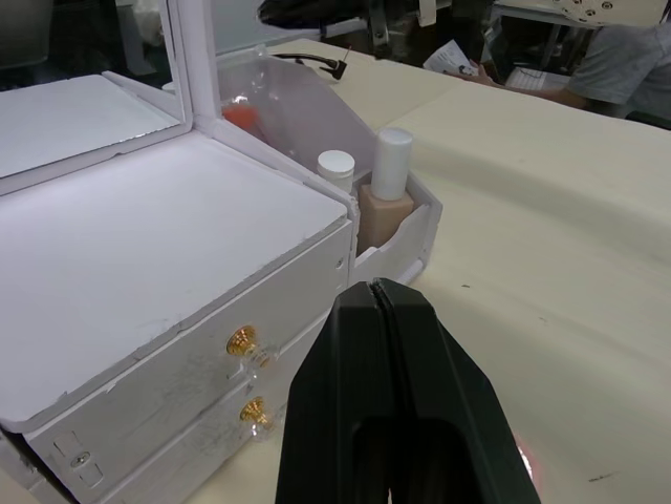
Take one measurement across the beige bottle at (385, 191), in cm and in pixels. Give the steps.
Real span ≈ 3.4 cm
Edges: (359, 191), (406, 192)
Span in pixels = sqrt((406 - 359)^2 + (192 - 191)^2) = 47 px
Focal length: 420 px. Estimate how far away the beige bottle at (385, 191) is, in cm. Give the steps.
Distance = focal length * real span / span in pixels = 420 * 3.4 / 47 = 30.4 cm
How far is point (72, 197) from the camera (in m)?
0.20
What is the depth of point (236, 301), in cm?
15.7
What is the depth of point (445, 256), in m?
0.36
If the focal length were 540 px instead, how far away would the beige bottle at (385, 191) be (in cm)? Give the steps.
Distance = focal length * real span / span in pixels = 540 * 3.4 / 47 = 39.1 cm
